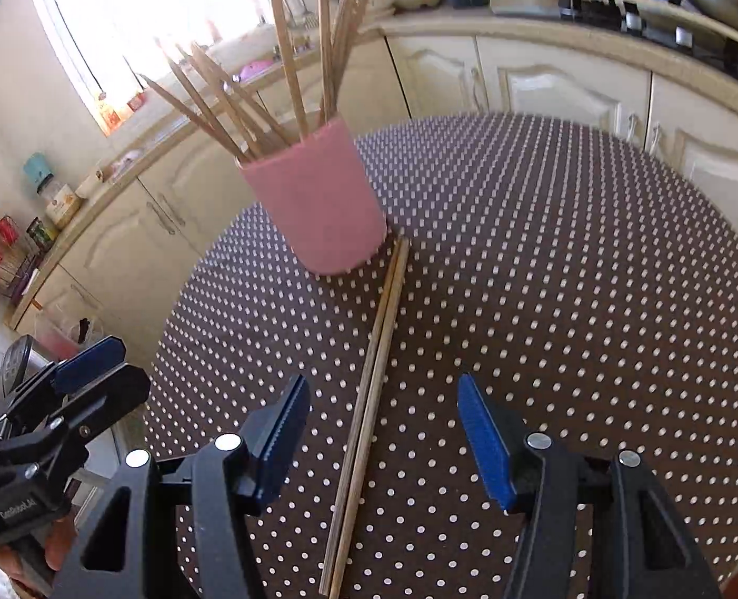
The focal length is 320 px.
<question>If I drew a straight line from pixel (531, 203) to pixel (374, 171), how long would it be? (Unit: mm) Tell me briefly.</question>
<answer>The segment joining pixel (531, 203) and pixel (374, 171) has a length of 168 millimeters.</answer>
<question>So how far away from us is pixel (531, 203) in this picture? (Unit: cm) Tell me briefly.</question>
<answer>Along the camera's viewing axis, pixel (531, 203) is 22.7 centimeters out.</answer>
